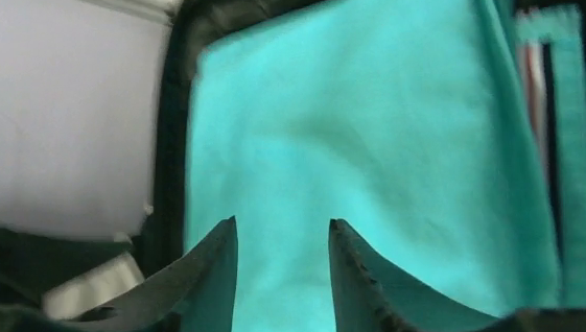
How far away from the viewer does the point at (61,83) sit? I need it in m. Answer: 0.689 m
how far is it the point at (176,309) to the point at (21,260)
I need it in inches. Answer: 10.3 in
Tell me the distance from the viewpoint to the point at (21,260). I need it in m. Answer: 0.282 m
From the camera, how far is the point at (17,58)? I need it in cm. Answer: 65.1 cm
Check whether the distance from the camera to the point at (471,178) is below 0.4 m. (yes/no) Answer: Yes
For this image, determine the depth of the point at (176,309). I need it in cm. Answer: 7.5 cm
